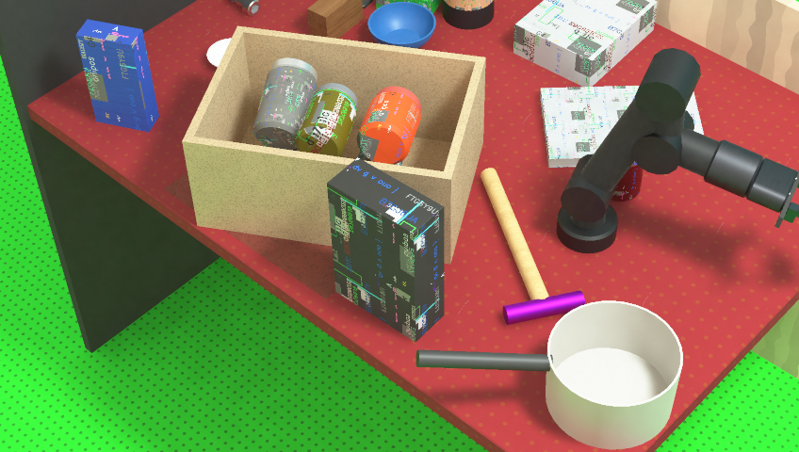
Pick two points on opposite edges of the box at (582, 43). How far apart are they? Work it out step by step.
Physical size: about 20.7 cm
Edges: (513, 43), (638, 43)
Size in pixels = 638 - 513 = 125 px
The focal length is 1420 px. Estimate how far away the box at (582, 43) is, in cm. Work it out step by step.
Depth = focal length * physical size / size in pixels = 1420 * 20.7 / 125 = 235.2 cm
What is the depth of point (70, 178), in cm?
244.5
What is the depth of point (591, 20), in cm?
230.7
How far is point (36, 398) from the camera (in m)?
2.662
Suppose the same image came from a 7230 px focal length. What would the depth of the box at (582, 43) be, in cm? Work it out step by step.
Depth = focal length * physical size / size in pixels = 7230 * 20.7 / 125 = 1197.3 cm
